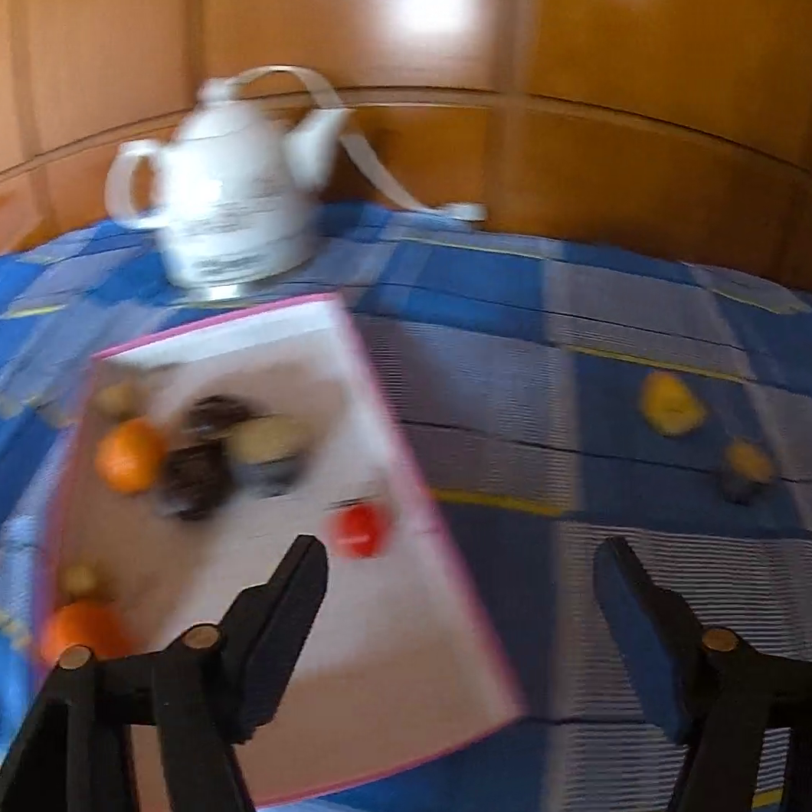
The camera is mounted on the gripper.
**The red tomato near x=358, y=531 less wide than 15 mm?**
no

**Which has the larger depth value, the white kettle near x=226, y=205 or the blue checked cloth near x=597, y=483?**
It would be the white kettle.

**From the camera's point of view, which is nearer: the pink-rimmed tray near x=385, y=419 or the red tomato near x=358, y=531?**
Looks like the red tomato.

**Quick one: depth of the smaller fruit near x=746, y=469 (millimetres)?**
The camera is 242 mm from the smaller fruit near x=746, y=469.

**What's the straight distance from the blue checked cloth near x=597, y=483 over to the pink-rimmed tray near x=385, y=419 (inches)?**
Around 4.8 in.

